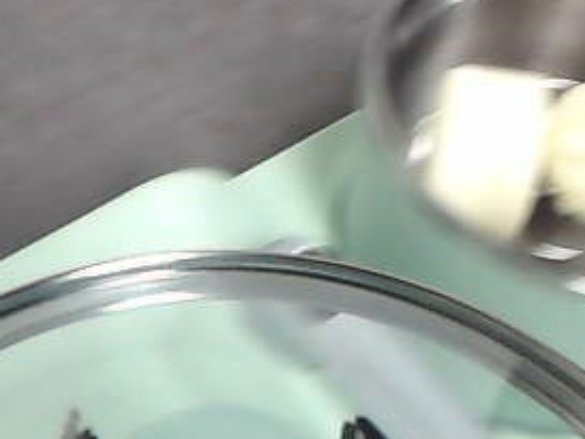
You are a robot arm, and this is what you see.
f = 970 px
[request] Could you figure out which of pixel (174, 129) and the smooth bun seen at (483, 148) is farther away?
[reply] pixel (174, 129)
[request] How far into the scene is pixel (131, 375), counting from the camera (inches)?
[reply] 9.5
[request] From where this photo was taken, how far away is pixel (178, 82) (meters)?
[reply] 0.500
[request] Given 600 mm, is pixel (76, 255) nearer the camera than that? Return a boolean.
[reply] True
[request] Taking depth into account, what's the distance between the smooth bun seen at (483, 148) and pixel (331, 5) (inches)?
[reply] 9.9
